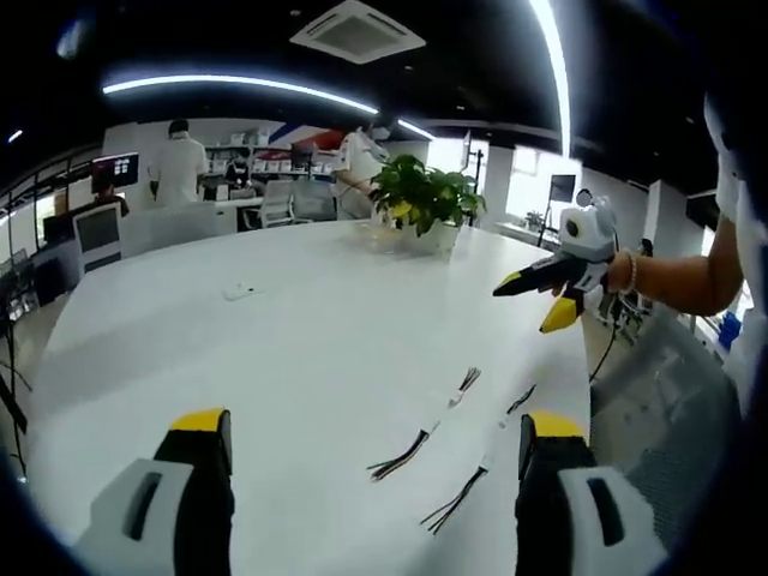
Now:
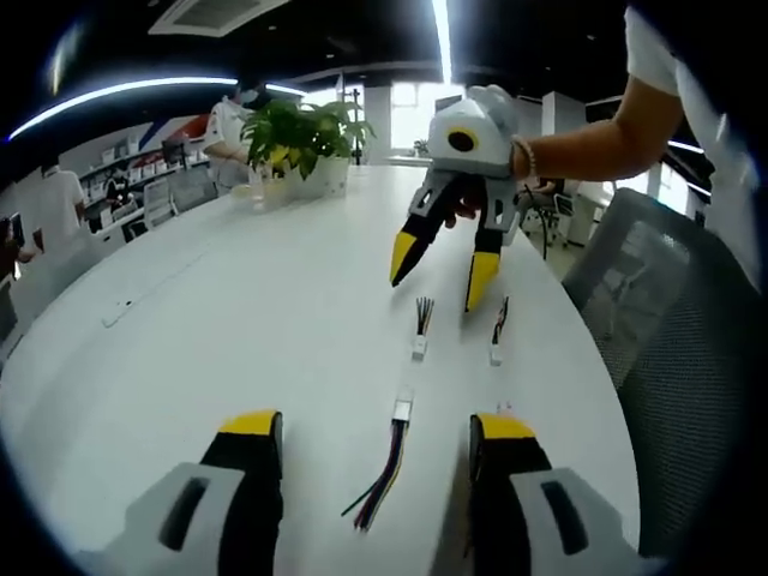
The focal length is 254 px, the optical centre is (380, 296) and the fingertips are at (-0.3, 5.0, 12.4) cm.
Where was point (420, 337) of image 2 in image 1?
[459, 392]
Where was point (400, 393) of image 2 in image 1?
[432, 419]
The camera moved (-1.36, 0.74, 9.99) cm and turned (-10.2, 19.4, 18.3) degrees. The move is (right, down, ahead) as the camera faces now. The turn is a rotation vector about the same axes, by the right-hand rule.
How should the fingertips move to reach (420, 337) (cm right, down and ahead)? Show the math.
Same point in image 1: (459, 392)
Lens distortion: too large to triangulate
Depth by eye ≈ 19.4 cm
Right of the camera = (x − centre x) × depth ÷ focal length = (420 − 380) × 19.4 ÷ 254 = 3.1 cm
Down from the camera = (y − centre y) × depth ÷ focal length = (337 − 296) × 19.4 ÷ 254 = 3.1 cm
From the fingertips = (right, down, depth) − fingertips = (3.1, 3.1, 19.4) − (-0.3, 5.0, 12.4) = (3.4, -1.9, 7.0) cm
If I closed now, would that point be between the fingertips? no
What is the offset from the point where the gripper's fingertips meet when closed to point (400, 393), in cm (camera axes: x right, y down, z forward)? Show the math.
Same point in image 1: (432, 419)
Lens distortion: too large to triangulate
Depth by eye ≈ 15.8 cm
Right of the camera ≈ 1.3 cm
Down from the camera ≈ 6.3 cm
From the fingertips = (right, down, depth) − fingertips = (1.3, 6.3, 15.8) − (-0.3, 5.0, 12.4) = (1.6, 1.3, 3.4) cm
If I closed now, would that point be between the fingertips? no
